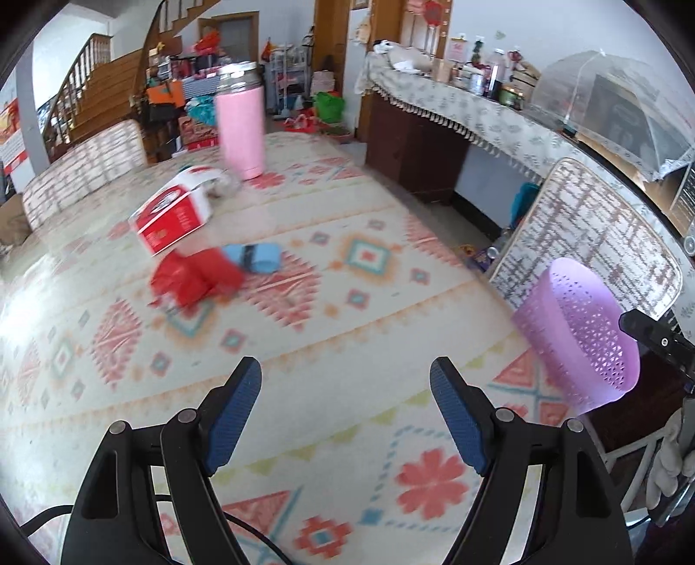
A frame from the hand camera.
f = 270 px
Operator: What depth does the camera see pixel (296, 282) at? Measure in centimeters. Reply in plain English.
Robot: Roughly 24.9 centimeters from the viewpoint.
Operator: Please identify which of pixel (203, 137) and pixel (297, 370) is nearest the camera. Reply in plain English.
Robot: Pretty sure it's pixel (297, 370).
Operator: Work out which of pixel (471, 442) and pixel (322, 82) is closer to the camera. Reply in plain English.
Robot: Going with pixel (471, 442).
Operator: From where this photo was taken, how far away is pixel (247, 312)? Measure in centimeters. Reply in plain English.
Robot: Close to 22.3 centimeters.
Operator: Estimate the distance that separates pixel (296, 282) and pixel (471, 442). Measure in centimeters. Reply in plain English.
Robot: Straight line: 20.9 centimeters.
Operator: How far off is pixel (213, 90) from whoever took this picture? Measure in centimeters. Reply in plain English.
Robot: Roughly 180.3 centimeters.
